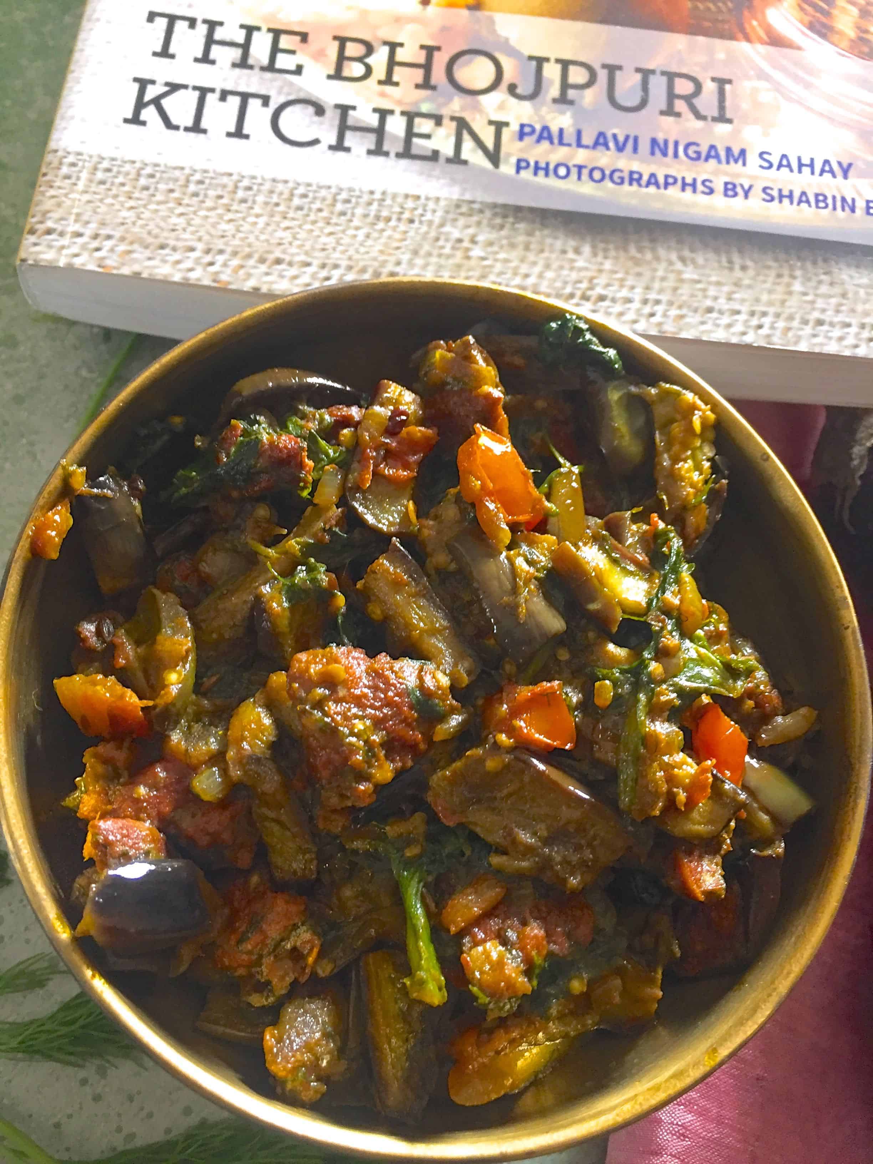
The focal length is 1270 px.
the green herb leaf seen at (x=644, y=672) camera distance:
205 mm
range to the spot at (x=65, y=711):
213 mm
the eggplant piece seen at (x=530, y=815) distance from lens:
200 mm
depth reading for the chopped tomato piece seen at (x=498, y=485):
209 mm
distant one of the purple eggplant skin seen at (x=282, y=393), the dill leaf seen at (x=108, y=382):
the dill leaf
distance from the dill leaf seen at (x=108, y=382) to the eggplant piece seen at (x=530, y=815):
143 mm
the spot at (x=735, y=281) depth:
272 mm
